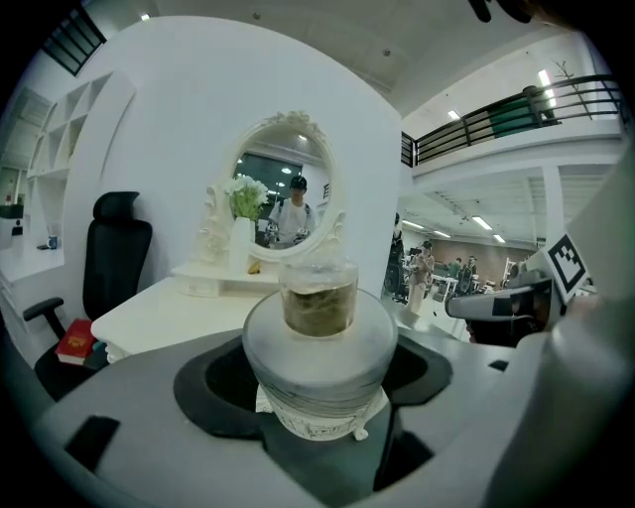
Question: Find the distance between pixel (348,129) and the camera.
[A] 0.65 m
[B] 1.02 m
[C] 0.41 m
Answer: [A]

Question: How far is pixel (251,244) from where the picture was taken?
[A] 2.72 m
[B] 0.27 m
[C] 1.26 m
[D] 0.58 m
Answer: [D]

Question: how far apart pixel (214,156) and pixel (206,208)
[A] 0.45 m
[B] 0.11 m
[C] 0.91 m
[D] 0.23 m
Answer: [D]

Question: Which of these two is further from the camera: pixel (394,271), pixel (214,156)?
[A] pixel (214,156)
[B] pixel (394,271)
Answer: [B]

Question: distance camera pixel (206,208)
[A] 0.51 m
[B] 0.28 m
Answer: [A]

